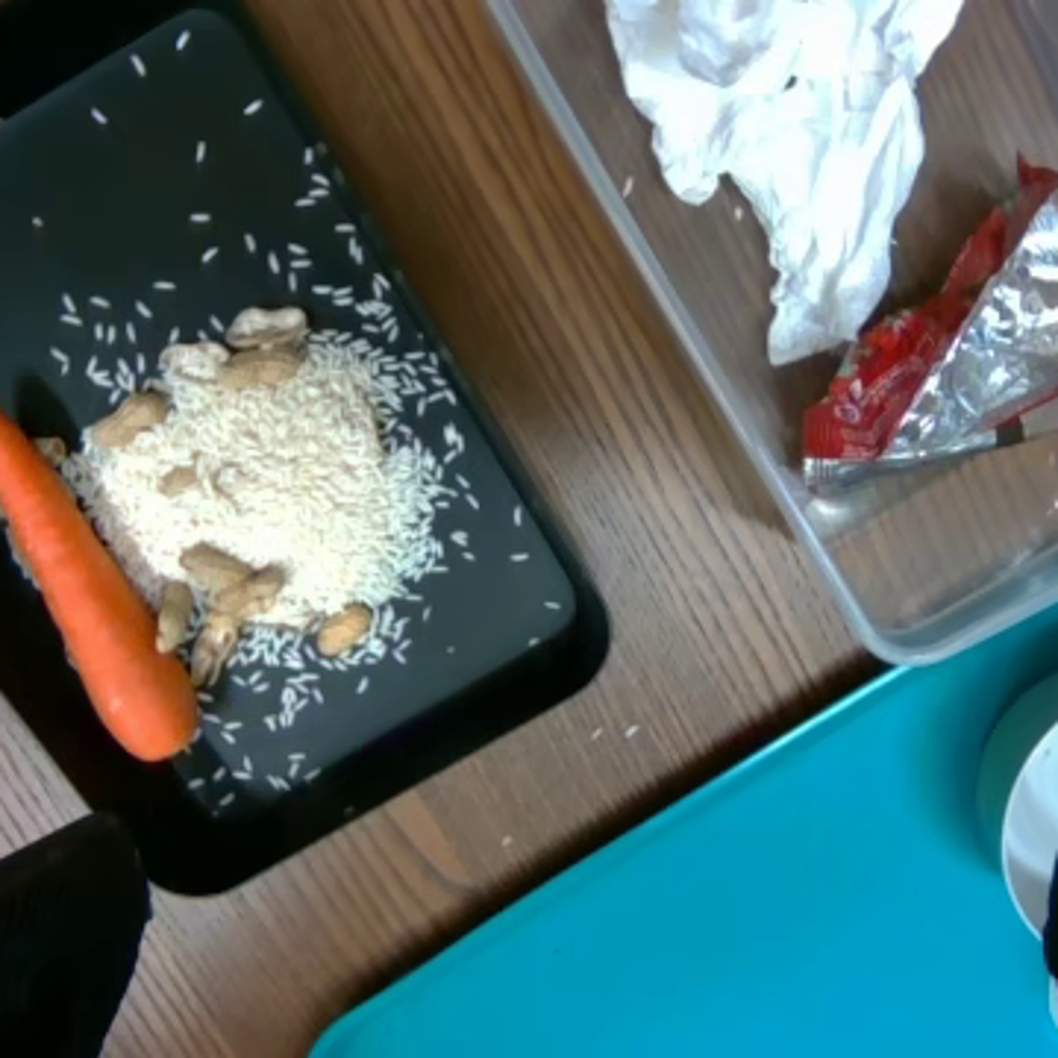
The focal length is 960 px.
Prompt: After turning this image 90 degrees to the right, is the teal tray @ (789, 924) in the bottom or top half?
Response: bottom

Prompt: If things can only be pushed leftward in the camera's view, which of the carrot or the foil wrapper should be pushed to widen the gap between them?
Response: the carrot

Prompt: To spot the carrot near the end of an edge-to-edge sweep of the photo, should the sweep begin at the right or left edge?
Response: right

Prompt: Is a small leftward camera yaw a good way to centre the teal tray @ (789, 924)?
Response: no

Prompt: Would the left arm have the shorter reach to the foil wrapper, if arms stood at the photo's left and right edges?
Response: no

